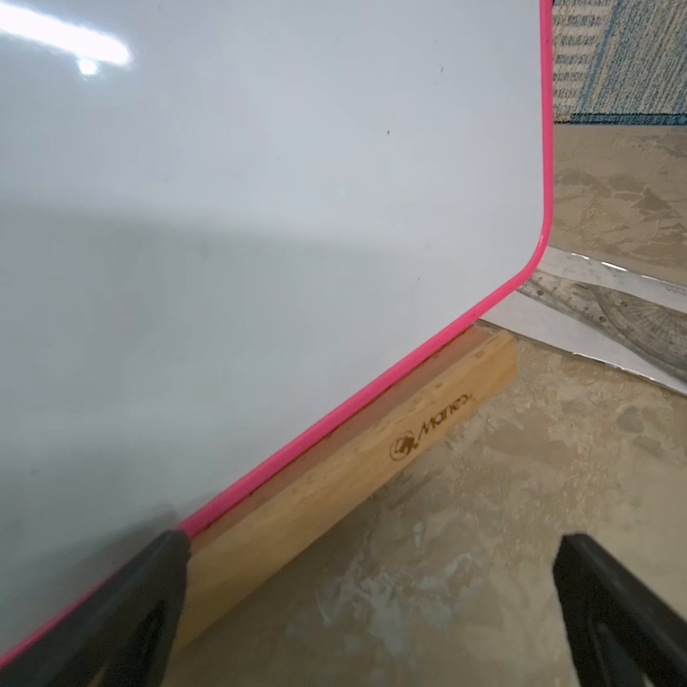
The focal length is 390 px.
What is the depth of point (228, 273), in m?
0.095
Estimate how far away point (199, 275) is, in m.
0.092
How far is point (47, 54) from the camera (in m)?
0.069
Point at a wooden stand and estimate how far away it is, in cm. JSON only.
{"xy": [374, 445], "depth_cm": 11.5}
